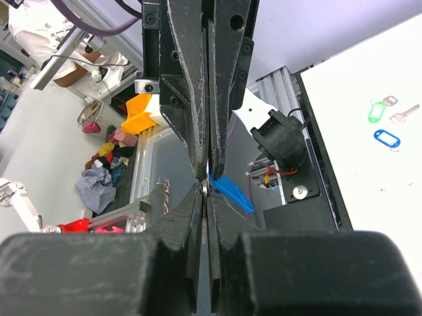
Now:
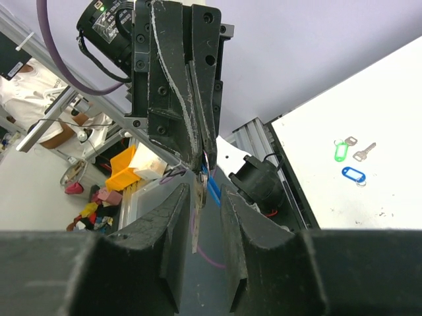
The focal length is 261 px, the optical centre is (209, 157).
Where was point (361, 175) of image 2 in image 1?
[396, 140]
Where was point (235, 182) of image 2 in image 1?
[257, 138]
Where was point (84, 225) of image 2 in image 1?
[101, 163]
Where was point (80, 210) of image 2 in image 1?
[97, 149]
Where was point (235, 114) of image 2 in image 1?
[261, 61]
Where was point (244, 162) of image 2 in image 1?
[269, 117]
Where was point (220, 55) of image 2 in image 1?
moved
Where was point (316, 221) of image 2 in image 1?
[337, 183]
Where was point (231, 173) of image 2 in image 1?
[254, 128]
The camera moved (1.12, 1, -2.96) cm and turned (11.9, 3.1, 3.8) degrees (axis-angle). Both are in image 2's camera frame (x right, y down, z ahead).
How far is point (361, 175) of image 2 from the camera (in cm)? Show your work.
In image 1: (396, 140)
Lens distortion: small
With the camera's turn undone = (396, 140) rotated by (-11.9, -3.1, -3.8) degrees = (376, 183)
Shift in x = 376 - 361 = 15 px
Pixels from centre = 376 - 209 = 167 px
Depth = (focal length * move right - pixels from centre * move ahead) / shift = (261 * 1.12 - 167 * (-2.96)) / 15 = (292.32 - (-494.32)) / 15 = 786.64 / 15 = 52.4 cm
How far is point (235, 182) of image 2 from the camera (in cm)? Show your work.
In image 1: (257, 138)
Lens distortion: small
With the camera's turn undone = (257, 138) rotated by (-11.9, -3.1, -3.8) degrees = (243, 190)
Shift in x = 243 - 235 = 8 px, too small to triangulate
Depth by eye: about 50.2 cm
